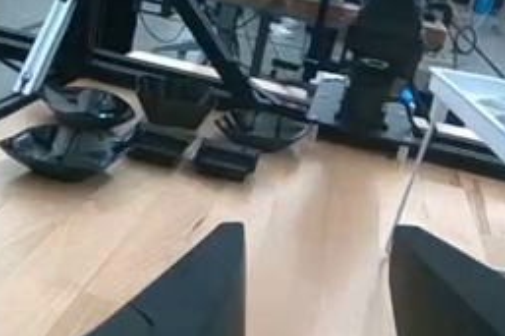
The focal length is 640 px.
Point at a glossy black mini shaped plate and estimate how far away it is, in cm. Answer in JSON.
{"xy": [87, 109], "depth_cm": 65.4}
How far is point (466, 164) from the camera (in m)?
0.75
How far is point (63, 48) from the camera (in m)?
0.81
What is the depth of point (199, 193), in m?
0.56
